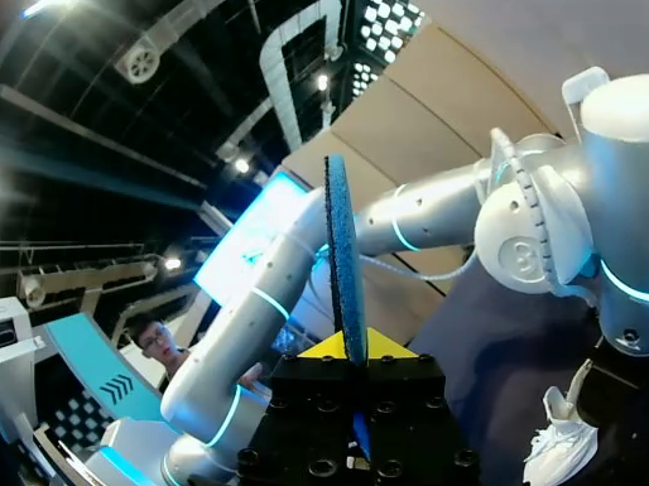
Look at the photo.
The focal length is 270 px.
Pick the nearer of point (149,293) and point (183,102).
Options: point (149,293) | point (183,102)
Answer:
point (183,102)
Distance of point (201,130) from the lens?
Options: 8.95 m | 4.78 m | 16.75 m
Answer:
4.78 m
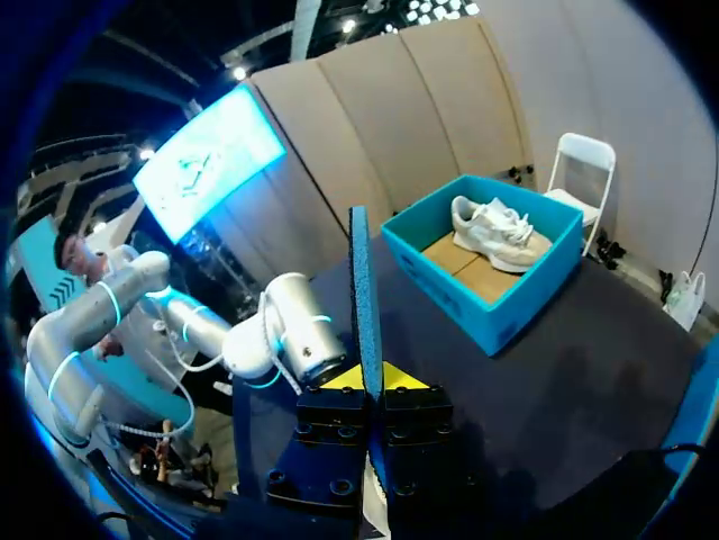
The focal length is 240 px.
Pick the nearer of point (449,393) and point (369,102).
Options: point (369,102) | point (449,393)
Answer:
point (449,393)
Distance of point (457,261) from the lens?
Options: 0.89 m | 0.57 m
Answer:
0.57 m
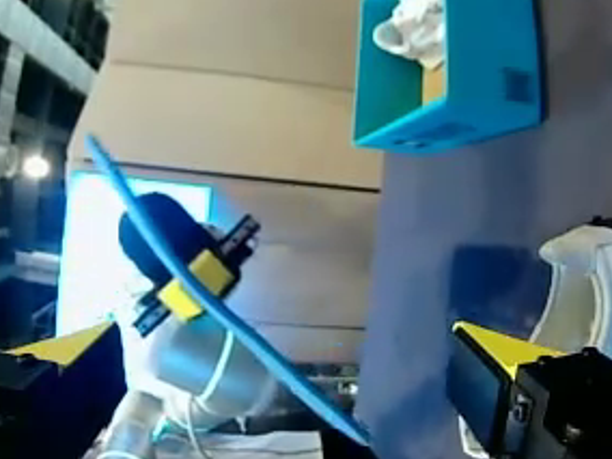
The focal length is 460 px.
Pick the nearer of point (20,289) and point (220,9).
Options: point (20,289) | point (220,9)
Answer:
point (220,9)
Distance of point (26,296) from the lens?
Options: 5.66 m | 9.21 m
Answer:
5.66 m
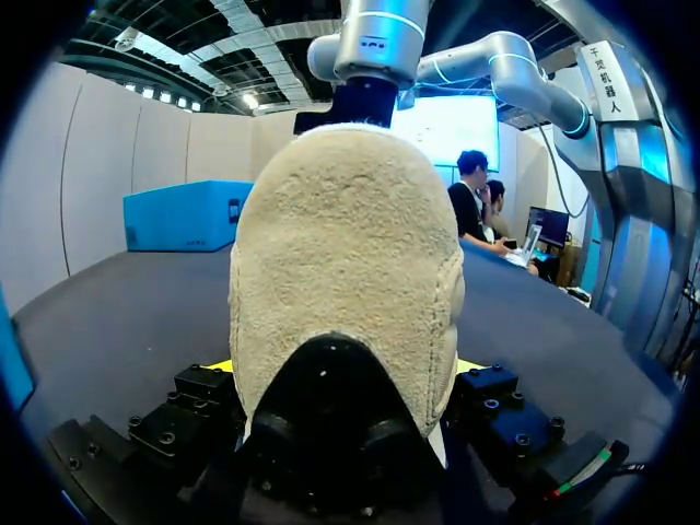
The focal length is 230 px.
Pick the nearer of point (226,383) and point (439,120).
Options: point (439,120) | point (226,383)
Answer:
point (226,383)
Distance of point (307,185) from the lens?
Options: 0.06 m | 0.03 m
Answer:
0.06 m
